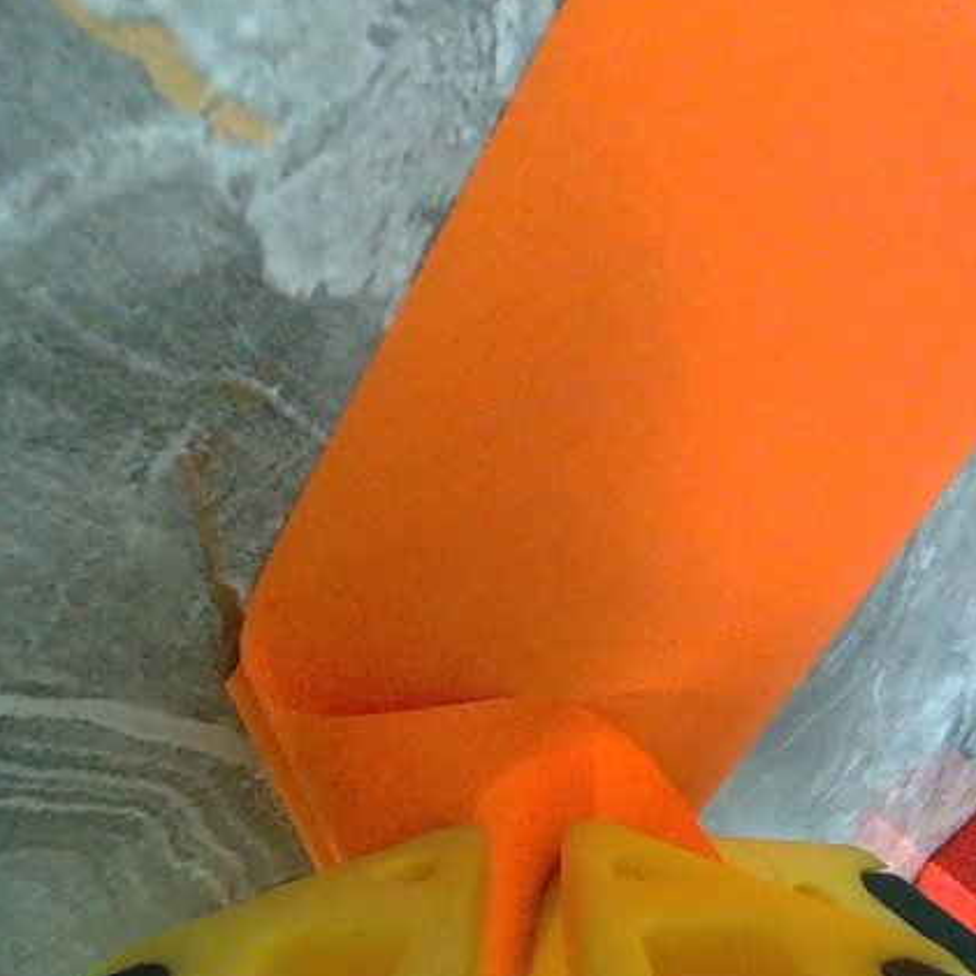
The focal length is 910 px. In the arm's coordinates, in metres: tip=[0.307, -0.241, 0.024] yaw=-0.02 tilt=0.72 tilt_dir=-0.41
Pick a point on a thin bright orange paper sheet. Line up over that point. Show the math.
Thin bright orange paper sheet: at (752, 390)
Spot straight below the gripper: (520, 872)
Offset right in the image ≈ 0.036 m
Offset up in the image ≈ 0.039 m
Image right, in the arm's axes = (cos(yaw), sin(yaw)) = (cos(-0.02), sin(-0.02)) = (1.000, -0.020)
Image up, in the arm's axes = (-sin(yaw), cos(yaw)) = (0.020, 1.000)
Move = offset right × image right + offset up × image up = 0.036 × (1.000, -0.020) + 0.039 × (0.020, 1.000) = (0.037, 0.038) m
Goal = tip + move = (0.307, -0.241) + (0.037, 0.038) = (0.344, -0.203) m
Distance to move = √(0.037² + 0.038²) = 0.053 m
Already lined up (within 0.02 m)? 0.053 ≥ 0.02, so no
